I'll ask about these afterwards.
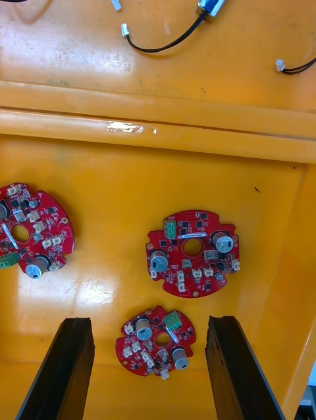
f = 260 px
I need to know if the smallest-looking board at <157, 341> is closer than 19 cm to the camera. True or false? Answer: False
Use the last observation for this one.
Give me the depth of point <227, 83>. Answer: Approximately 22 cm
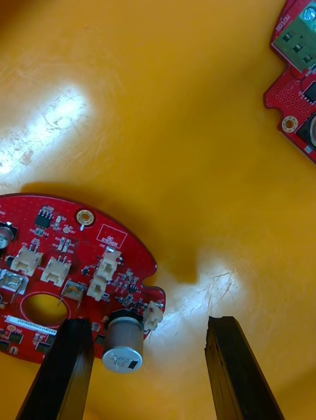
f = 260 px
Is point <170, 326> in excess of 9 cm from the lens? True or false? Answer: True
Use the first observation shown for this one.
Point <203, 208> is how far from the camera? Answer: Approximately 25 cm
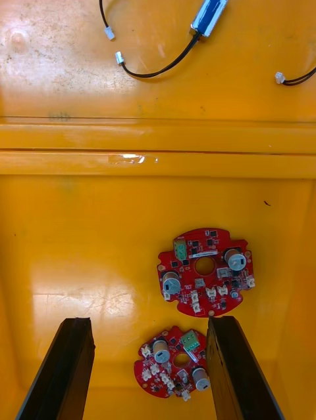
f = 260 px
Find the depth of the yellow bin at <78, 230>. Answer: Approximately 25 cm
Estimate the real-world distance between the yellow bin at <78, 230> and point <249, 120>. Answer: Approximately 18 cm
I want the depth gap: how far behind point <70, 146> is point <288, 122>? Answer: Approximately 6 cm
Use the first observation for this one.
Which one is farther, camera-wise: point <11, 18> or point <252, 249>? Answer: Point <252, 249>
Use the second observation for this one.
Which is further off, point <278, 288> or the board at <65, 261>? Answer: Point <278, 288>
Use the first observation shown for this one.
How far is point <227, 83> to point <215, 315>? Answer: Approximately 24 cm
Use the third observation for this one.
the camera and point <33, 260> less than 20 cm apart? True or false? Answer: False
